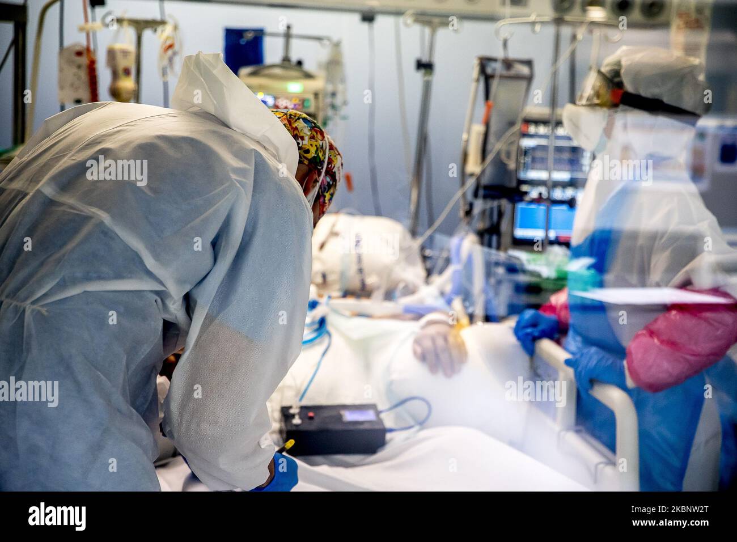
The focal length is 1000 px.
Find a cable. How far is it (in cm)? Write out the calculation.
Pixel: (495, 147)
Edge pixels: (420, 244), (586, 22)
Span in the image = √((586 - 420)² + (244 - 22)²) = 277 px
Physical span ≈ 85.2 cm
Depth = focal length × physical span / span in the image = 1000 × 85.2 / 277 = 307.6 cm
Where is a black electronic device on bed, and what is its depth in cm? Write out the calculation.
Pixel: (334, 429)
Edge pixels: (282, 429), (385, 429)
Span in the image = 385 - 282 = 103 px
Physical span ≈ 22.0 cm
Depth = focal length × physical span / span in the image = 1000 × 22.0 / 103 = 213.6 cm
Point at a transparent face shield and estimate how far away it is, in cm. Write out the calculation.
Pixel: (619, 96)
Edge pixels: (581, 87), (698, 119)
Span in the image = √((698 - 581)² + (119 - 87)²) = 121 px
Physical span ≈ 26.1 cm
Depth = focal length × physical span / span in the image = 1000 × 26.1 / 121 = 215.7 cm
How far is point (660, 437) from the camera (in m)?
2.10
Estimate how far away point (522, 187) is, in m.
2.96
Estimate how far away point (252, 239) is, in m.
1.65
